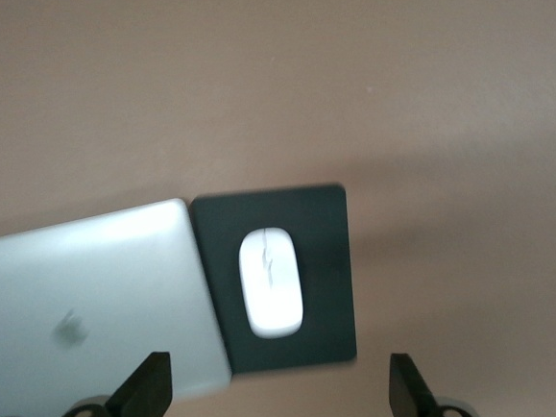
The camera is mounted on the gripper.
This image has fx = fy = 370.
To grasp the mouse seen at x=267, y=254, the gripper must open about 61 millimeters.
Lengthwise, the mouse seen at x=267, y=254 comes in at around 123 millimeters.
Measured from the camera, the mouse seen at x=267, y=254 is 395 millimeters away.
